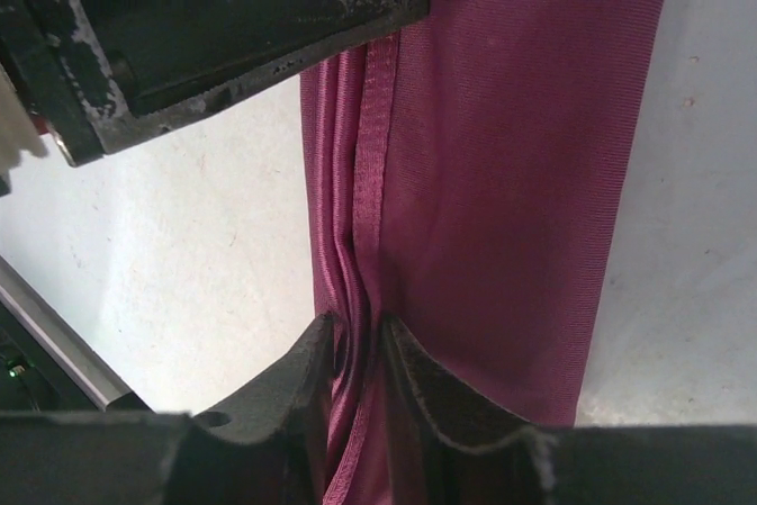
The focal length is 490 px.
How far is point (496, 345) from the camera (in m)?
0.133
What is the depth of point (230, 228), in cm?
18.2
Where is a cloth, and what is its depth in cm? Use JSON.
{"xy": [469, 117], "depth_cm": 11.8}
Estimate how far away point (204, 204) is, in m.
0.185
